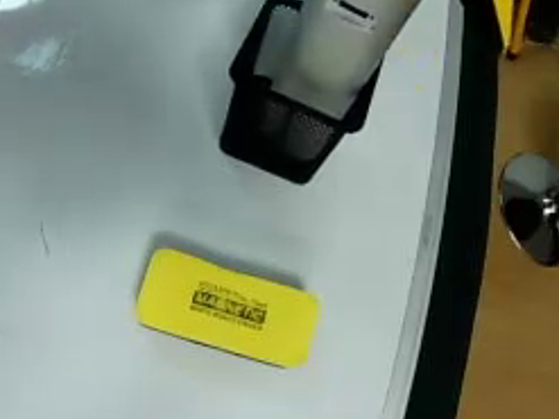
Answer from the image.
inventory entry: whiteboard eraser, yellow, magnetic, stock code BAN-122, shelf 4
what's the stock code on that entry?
it's BAN-122
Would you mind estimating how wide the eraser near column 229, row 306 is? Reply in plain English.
About 4.8 cm, judging by the image.
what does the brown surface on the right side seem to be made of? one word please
wood
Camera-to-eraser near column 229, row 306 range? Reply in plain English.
About 28.7 cm from the camera.
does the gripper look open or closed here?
it's hard to tell, since the gripper's jaws can't be made out clearly in this view.
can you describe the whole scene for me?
a yellow magnetic whiteboard eraser lies on a glossy white surface with a dark edge. above it is a black and translucent object that's partly cut off at the top. off to the right there's a brown surface with a shiny round metal thing on it and a bit of something yellow in the corner.
